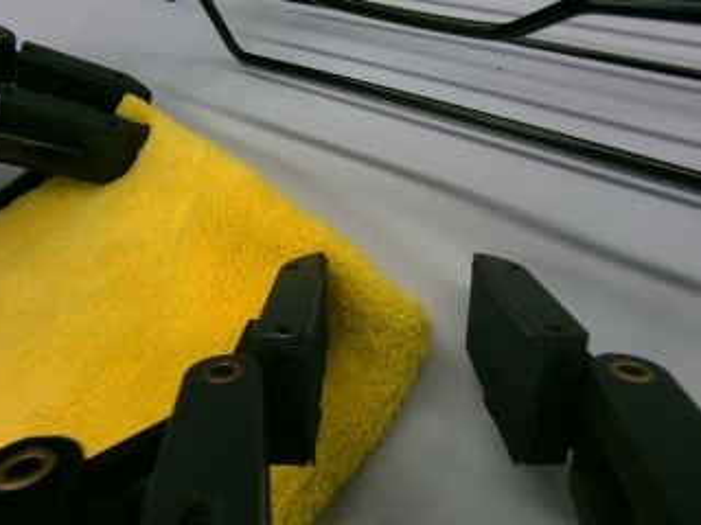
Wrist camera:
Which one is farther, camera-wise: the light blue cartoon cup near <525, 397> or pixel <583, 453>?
I don't see a light blue cartoon cup.
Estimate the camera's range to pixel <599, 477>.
Approx. 6.3 cm
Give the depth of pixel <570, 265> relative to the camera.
Approx. 11.4 cm
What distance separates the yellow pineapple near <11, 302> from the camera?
There isn't a yellow pineapple in this view.
